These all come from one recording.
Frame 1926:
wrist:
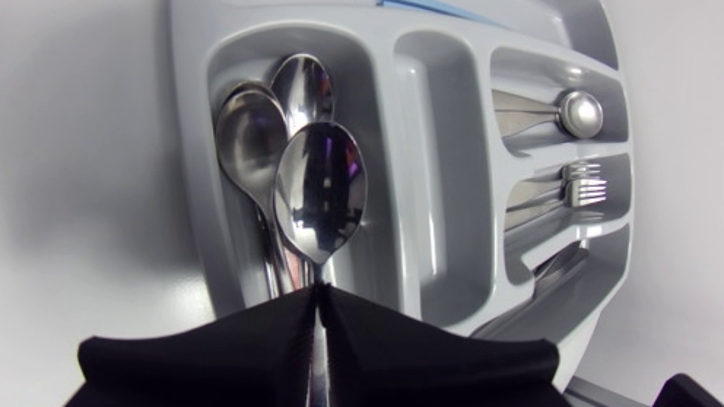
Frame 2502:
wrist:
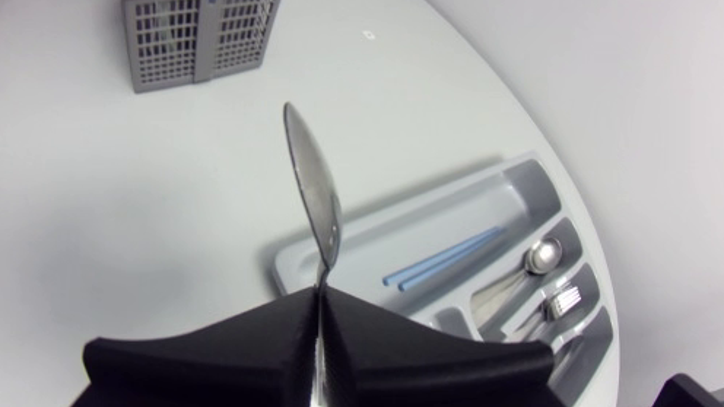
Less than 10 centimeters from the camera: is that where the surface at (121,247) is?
nope
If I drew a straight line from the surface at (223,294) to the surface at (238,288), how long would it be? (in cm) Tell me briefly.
About 1.2 centimeters.
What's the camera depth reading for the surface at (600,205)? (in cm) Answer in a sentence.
That's 52.3 centimeters.
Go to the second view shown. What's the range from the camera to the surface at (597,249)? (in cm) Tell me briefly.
Depth: 49.0 centimeters.
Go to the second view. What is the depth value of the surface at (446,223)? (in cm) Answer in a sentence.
The depth is 34.3 centimeters.
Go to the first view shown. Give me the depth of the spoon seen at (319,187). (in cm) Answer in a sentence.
It's about 10.0 centimeters away.
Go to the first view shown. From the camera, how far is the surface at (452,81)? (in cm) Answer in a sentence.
Its depth is about 14.0 centimeters.
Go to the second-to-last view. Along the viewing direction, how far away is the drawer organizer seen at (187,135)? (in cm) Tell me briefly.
Roughly 8.9 centimeters.
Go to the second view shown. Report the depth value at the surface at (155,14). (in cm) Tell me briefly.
Close to 19.7 centimeters.
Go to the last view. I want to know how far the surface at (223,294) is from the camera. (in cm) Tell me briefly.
22.4 centimeters from the camera.
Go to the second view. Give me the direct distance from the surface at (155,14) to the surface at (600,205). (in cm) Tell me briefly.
Estimated: 72.4 centimeters.
